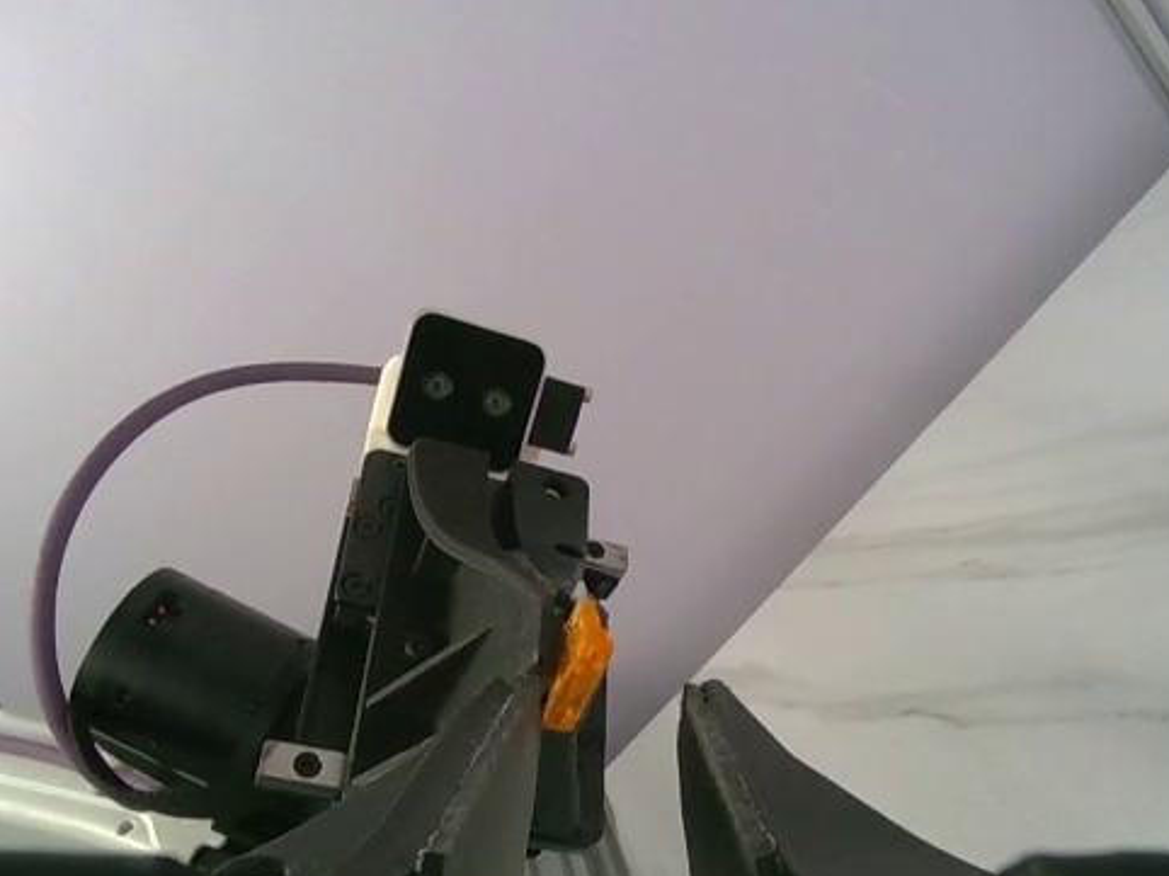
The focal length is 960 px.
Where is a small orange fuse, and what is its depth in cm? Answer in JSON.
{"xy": [588, 644], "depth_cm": 14.3}
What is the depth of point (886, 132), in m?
0.648
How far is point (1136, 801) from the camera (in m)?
0.376
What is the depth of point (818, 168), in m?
0.648
